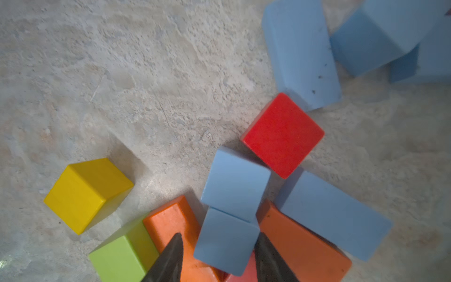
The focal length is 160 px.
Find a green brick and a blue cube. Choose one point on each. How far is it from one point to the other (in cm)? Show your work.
Green brick: pixel (122, 259), depth: about 10.0 cm
Blue cube: pixel (310, 201), depth: about 10.2 cm
Gap across the image: about 12.5 cm
Depth gap = 10.2 - 10.0 = 0.2 cm
Total distance = sqrt(gap across the image^2 + depth gap^2) = sqrt(12.5^2 + 0.2^2) = 12.5 cm
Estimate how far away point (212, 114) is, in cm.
11.6
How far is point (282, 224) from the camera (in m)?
0.10
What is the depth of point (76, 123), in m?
0.13
